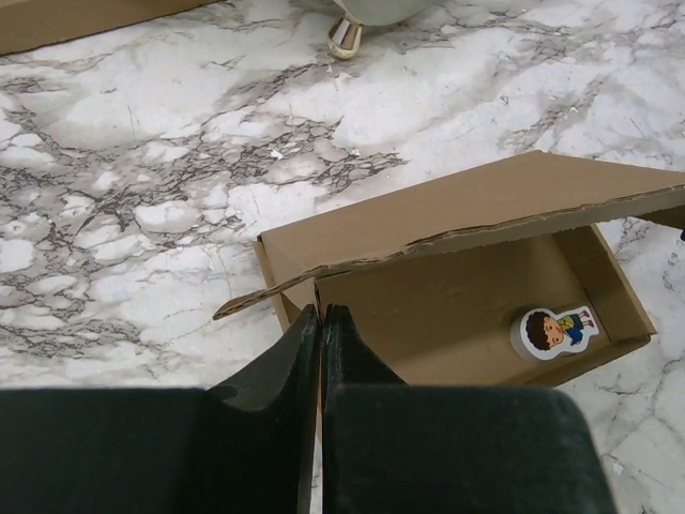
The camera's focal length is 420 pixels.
The physical width of the small cartoon-boy sticker at pixel (543, 334) comes out to 3 centimetres.
At its longest, the small cartoon-boy sticker at pixel (543, 334) measures roughly 5 centimetres.
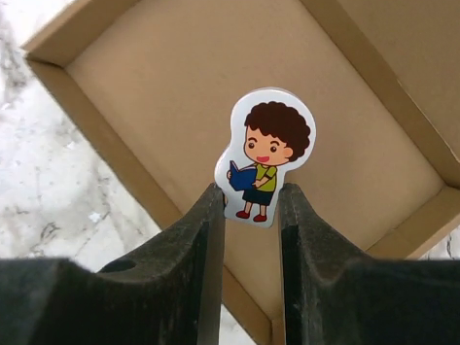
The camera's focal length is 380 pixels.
At its longest, the sticker measures roughly 5 centimetres.
